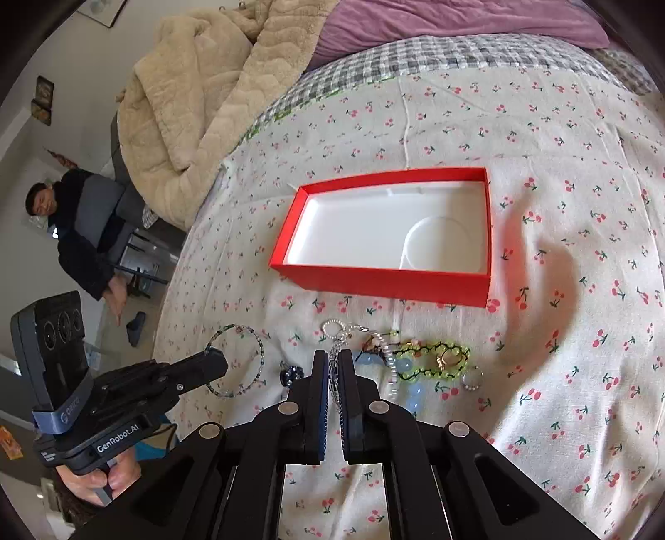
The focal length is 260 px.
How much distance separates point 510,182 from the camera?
182 millimetres

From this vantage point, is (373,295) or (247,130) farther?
(247,130)

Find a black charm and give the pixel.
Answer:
[291,375]

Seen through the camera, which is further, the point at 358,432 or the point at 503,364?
the point at 503,364

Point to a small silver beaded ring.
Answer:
[472,380]

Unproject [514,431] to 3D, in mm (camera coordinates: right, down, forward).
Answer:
(122, 94, 122)

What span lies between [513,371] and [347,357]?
0.124 m

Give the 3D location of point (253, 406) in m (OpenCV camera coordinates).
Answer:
(-0.083, 0.120, 0.239)

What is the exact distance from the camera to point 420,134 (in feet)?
0.784

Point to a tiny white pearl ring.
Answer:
(330, 327)

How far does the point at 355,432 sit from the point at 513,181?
0.245 m

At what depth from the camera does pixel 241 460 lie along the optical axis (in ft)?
0.175

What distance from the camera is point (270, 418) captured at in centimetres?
7.1

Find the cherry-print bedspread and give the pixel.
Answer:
[561,124]

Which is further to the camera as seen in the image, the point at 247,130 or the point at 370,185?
the point at 247,130

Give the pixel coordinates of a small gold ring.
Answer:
[447, 360]

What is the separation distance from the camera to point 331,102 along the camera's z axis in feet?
1.045

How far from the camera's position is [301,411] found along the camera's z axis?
0.249 ft

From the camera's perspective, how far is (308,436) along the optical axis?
0.066 m

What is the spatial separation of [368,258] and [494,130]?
207 millimetres

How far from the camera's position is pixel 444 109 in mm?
247

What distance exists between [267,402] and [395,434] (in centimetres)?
20.1
